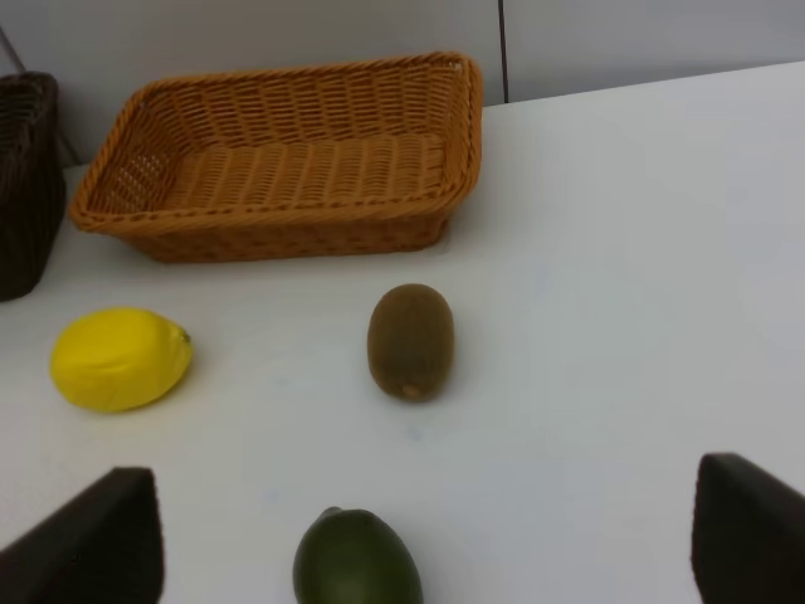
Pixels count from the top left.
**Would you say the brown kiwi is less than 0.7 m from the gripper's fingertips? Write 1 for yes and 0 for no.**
1

